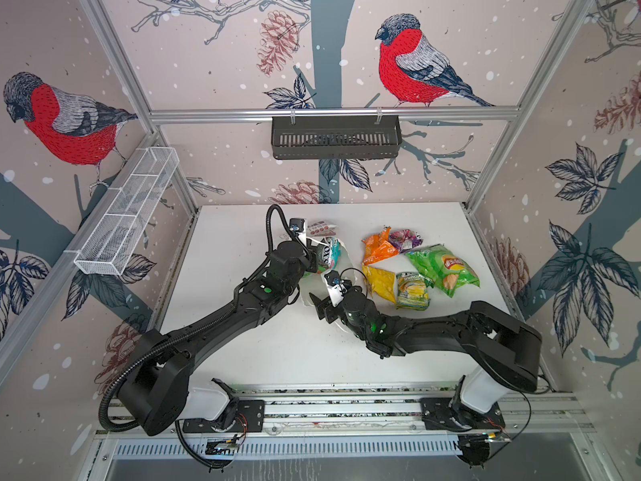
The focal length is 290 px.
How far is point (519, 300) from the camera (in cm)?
98.1
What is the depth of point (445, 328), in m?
0.525
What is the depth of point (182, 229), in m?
1.212
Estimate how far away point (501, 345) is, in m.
0.483
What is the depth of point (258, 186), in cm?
119.7
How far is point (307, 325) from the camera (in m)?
0.905
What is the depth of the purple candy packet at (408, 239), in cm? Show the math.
Edges: (392, 239), (423, 239)
True span ~ 10.7 cm
Span in the image = 423 - 392 = 31 px
Depth = focal length * true span / span in the image = 290 * 10.7 / 31 = 100.1 cm
